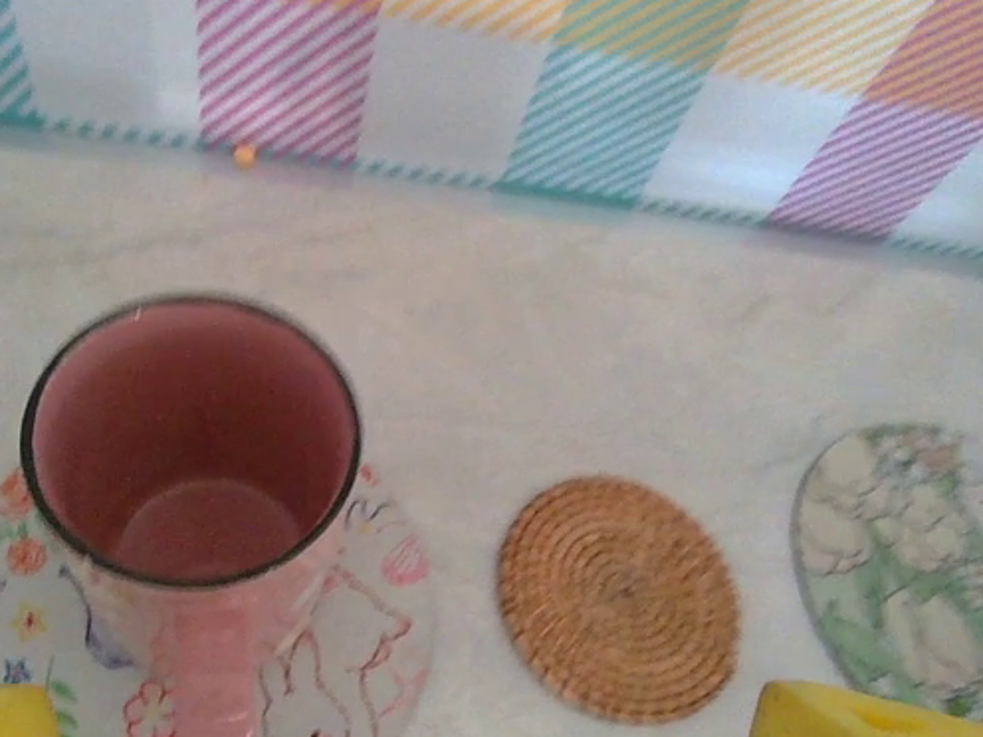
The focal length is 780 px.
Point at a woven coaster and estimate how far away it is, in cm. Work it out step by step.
Location: (617, 599)
Edges: (523, 506), (714, 697)
Size in the image = sqrt((714 - 523)^2 + (697 - 506)^2) = 270 px
True size ≈ 10.8 cm
Depth = focal length * true size / size in the image = 780 * 10.8 / 270 = 31.2 cm
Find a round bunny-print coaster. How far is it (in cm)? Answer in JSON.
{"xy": [349, 732], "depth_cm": 28.4}
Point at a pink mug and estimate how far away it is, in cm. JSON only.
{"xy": [191, 470], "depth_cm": 29.6}
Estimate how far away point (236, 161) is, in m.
0.44
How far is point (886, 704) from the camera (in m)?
0.08
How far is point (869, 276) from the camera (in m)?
0.46
